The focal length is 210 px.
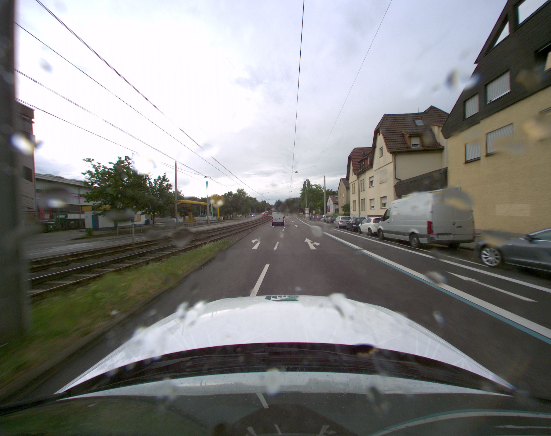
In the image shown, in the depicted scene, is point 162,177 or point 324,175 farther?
point 324,175

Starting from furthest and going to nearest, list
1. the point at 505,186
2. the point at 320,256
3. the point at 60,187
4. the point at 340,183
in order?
the point at 340,183
the point at 60,187
the point at 505,186
the point at 320,256

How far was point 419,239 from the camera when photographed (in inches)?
385

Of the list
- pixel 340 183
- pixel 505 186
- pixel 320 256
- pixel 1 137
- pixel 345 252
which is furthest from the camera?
pixel 340 183

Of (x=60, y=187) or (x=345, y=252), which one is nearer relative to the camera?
(x=345, y=252)

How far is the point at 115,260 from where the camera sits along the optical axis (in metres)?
7.86

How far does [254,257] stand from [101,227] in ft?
107

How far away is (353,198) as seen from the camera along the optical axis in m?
38.7

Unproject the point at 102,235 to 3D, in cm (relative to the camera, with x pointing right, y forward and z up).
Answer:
(-1933, 2255, -204)

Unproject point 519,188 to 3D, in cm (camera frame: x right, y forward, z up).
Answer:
(1195, 1028, 139)

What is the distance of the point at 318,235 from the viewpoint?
1604 centimetres

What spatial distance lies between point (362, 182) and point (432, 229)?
27391 mm

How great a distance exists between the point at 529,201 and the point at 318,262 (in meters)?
11.2

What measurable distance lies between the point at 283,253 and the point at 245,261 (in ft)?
6.47

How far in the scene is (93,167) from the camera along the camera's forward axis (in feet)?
74.9

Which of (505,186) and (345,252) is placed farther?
(505,186)

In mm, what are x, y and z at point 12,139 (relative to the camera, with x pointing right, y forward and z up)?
(-3155, 2439, 906)

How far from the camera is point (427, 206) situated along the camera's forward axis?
9352 millimetres

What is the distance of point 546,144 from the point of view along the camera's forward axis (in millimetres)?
9090

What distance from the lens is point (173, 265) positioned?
576 centimetres

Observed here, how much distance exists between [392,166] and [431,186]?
6.88 metres

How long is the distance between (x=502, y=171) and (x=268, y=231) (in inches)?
669

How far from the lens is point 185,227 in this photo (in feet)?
127
